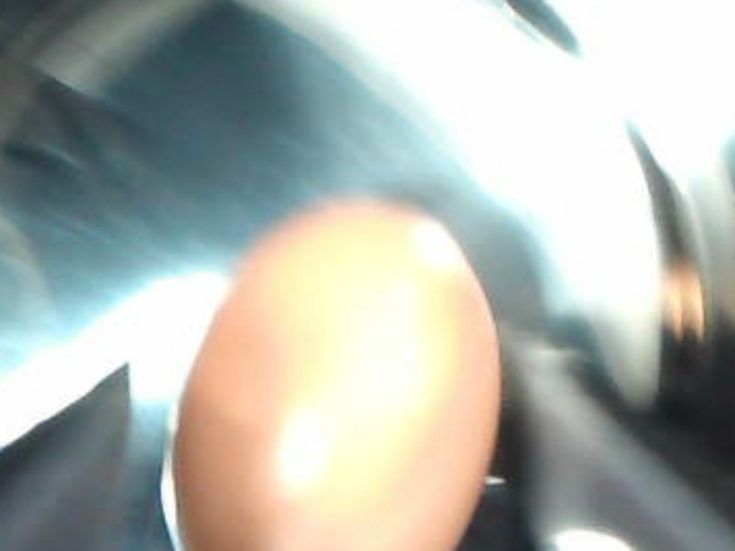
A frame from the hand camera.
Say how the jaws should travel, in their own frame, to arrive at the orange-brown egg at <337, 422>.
0.2 cm to the left, 0.3 cm down, 0.8 cm back
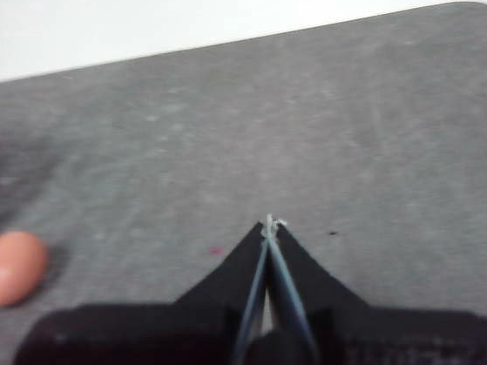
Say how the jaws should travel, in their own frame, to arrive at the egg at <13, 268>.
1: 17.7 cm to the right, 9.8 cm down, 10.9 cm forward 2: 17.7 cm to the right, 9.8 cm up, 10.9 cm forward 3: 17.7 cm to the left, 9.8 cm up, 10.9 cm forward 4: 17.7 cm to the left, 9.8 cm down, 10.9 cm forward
4
